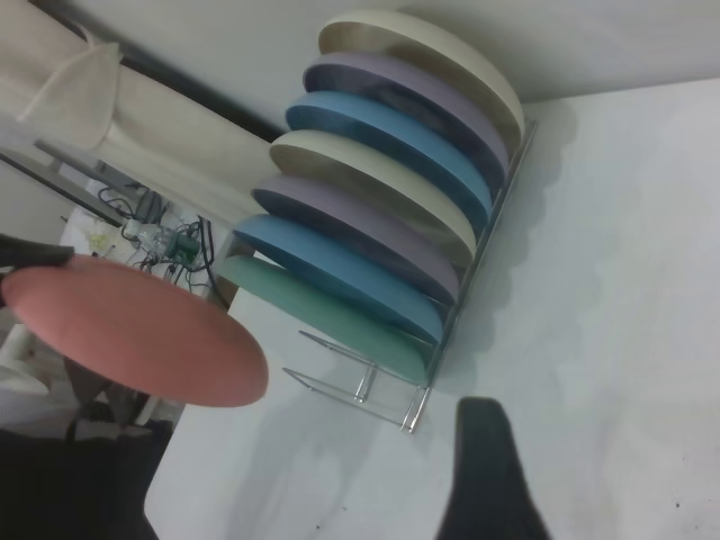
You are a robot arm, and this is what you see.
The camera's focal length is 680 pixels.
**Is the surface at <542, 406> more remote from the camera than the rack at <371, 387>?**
no

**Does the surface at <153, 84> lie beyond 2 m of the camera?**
no

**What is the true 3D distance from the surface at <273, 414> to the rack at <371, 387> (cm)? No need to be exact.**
about 17 cm

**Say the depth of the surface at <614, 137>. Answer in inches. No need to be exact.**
about 22 in

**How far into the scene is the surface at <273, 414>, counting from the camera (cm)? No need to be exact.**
about 79 cm

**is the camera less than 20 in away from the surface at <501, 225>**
no

